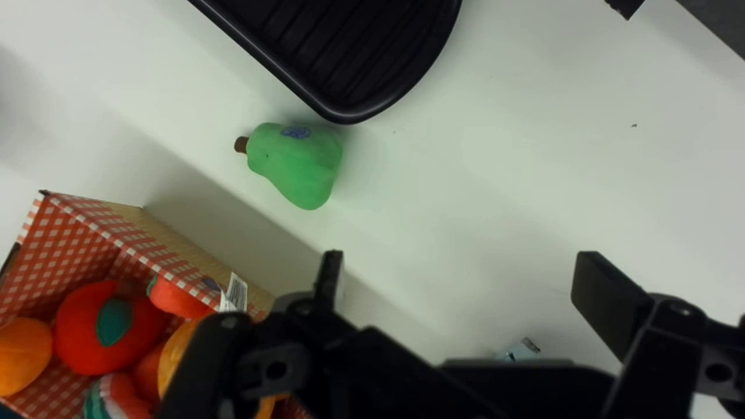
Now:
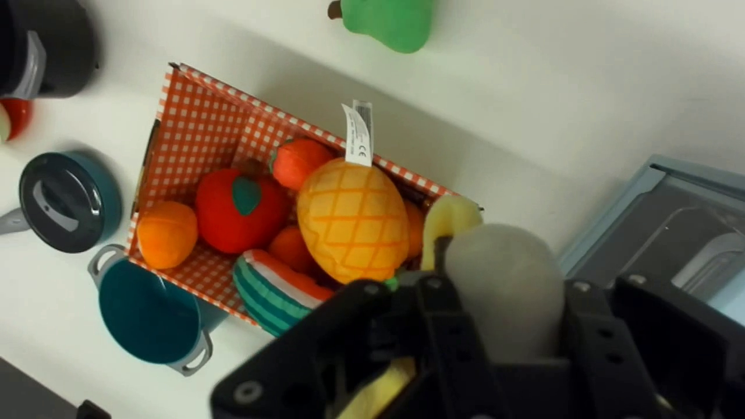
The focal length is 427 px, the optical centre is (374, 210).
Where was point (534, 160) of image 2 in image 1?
[415, 317]
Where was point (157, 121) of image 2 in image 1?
[17, 244]
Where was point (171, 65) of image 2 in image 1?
[42, 192]
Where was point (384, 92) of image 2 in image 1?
[282, 227]
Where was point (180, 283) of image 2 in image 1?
[20, 411]
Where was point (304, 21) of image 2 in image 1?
[211, 143]
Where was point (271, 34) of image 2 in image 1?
[174, 146]
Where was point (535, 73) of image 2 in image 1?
[426, 241]
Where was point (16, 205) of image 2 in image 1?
out of view
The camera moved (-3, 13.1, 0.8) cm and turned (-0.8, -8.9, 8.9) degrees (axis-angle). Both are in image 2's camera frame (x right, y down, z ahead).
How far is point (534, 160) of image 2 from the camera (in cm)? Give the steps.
Match in image 1: (415, 317)
Lens distortion: small
Without the rotation = (415, 317) rotated by (0.8, 8.9, -8.9) degrees = (499, 301)
Parallax in y = 301 - 160 = 141 px
Pixels from centre = 301 - 210 = 91 px
Depth = (focal length * move down - pixels from centre * move ahead) / parallax = (427 * 13.1 - 91 * 0.8) / 141 = (5593.7 - 72.8) / 141 = 5520.9 / 141 = 39.2 cm
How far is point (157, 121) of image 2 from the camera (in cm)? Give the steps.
Match in image 1: (17, 244)
Lens distortion: small
Without the rotation = (17, 244) rotated by (0.8, 8.9, -8.9) degrees = (125, 279)
Parallax in y = 279 - 121 = 158 px
Pixels from centre = 279 - 210 = 69 px
Depth = (focal length * move down - pixels from centre * move ahead) / parallax = (427 * 13.1 - 69 * 0.8) / 158 = (5593.7 - 55.2) / 158 = 5538.5 / 158 = 35.1 cm
